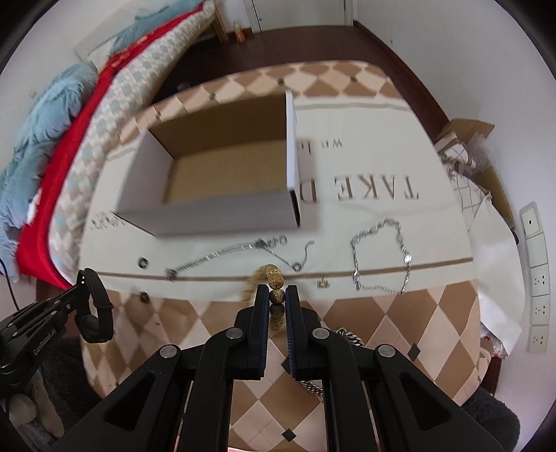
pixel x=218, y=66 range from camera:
112 centimeters
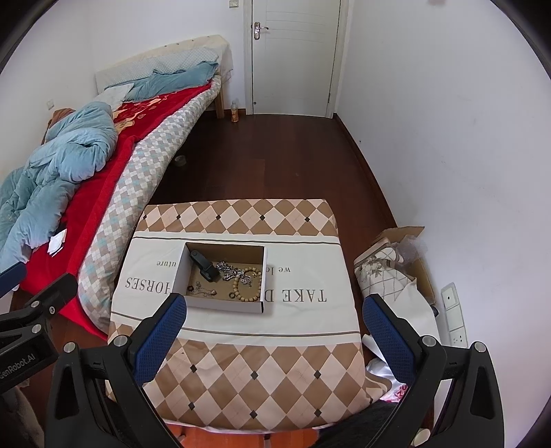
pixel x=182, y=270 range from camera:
42 centimeters
